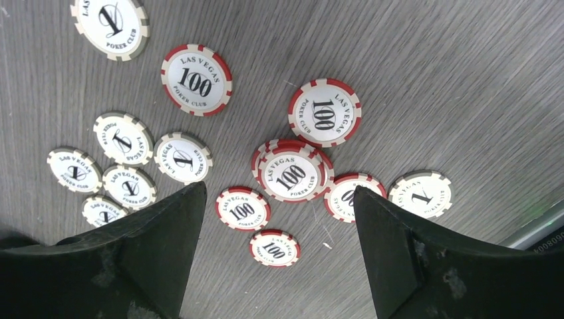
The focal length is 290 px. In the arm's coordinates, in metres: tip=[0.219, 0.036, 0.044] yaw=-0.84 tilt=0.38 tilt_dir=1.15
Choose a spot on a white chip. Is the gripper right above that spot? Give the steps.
White chip: at (110, 20)
Spot straight below the gripper: (284, 169)
Offset right in the image ≈ -0.092 m
Offset up in the image ≈ 0.077 m
Image right, in the arm's axes = (cos(yaw), sin(yaw)) = (cos(-0.84), sin(-0.84)) = (0.667, -0.745)
Image up, in the arm's axes = (-sin(yaw), cos(yaw)) = (0.745, 0.667)
Move = offset right × image right + offset up × image up = -0.092 × (0.667, -0.745) + 0.077 × (0.745, 0.667) = (-0.004, 0.120) m
New position = tip + move = (0.219, 0.036) + (-0.004, 0.120) = (0.215, 0.156) m
Distance to move = √((-0.004)² + 0.120²) = 0.120 m
Lined up (within 0.02 m)? 0.120 ≥ 0.02, so no
